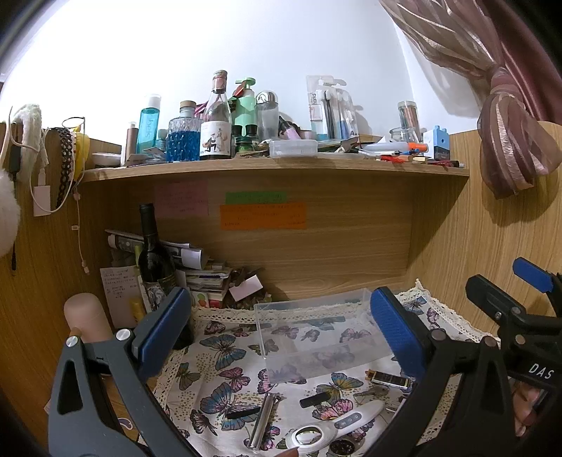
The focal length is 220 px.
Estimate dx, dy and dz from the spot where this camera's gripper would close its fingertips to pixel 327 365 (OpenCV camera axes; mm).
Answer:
(73, 185, 157)

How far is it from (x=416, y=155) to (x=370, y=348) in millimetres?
345

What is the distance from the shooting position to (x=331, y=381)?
278 mm

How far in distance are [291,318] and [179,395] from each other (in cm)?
30.1

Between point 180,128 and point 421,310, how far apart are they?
0.646 m

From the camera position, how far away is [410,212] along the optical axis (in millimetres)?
535

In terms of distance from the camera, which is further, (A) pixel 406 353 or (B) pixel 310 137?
(B) pixel 310 137

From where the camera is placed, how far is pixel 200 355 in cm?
33.3

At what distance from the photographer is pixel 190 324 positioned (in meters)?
0.406

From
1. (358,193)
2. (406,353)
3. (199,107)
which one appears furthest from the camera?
(358,193)

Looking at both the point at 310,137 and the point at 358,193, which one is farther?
the point at 358,193

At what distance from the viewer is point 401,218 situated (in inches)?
21.15

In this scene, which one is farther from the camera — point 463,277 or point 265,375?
point 463,277

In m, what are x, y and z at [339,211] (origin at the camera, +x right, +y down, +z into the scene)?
(0.146, -0.040, 0.523)

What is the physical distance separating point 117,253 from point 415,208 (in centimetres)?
76.2

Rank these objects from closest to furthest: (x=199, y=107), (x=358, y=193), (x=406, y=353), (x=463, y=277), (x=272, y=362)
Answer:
(x=406, y=353) → (x=272, y=362) → (x=463, y=277) → (x=199, y=107) → (x=358, y=193)

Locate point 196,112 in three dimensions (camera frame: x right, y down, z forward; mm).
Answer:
(-195, -263, 417)

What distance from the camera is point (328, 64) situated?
46.0cm

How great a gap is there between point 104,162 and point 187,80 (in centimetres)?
31.9

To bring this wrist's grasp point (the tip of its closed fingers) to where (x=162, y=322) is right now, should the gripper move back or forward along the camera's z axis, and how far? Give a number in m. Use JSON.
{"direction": "back", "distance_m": 0.056}

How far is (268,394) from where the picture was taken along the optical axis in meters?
0.259

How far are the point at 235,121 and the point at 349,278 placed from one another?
484mm

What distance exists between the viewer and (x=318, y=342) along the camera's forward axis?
38.5 centimetres

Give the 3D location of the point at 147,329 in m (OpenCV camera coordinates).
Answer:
(-0.054, 0.041, 0.068)

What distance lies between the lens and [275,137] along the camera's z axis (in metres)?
0.386

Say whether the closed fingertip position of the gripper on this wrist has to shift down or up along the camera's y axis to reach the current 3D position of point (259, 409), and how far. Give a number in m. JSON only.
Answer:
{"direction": "down", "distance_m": 0.226}

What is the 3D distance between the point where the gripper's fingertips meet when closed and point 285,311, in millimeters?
367
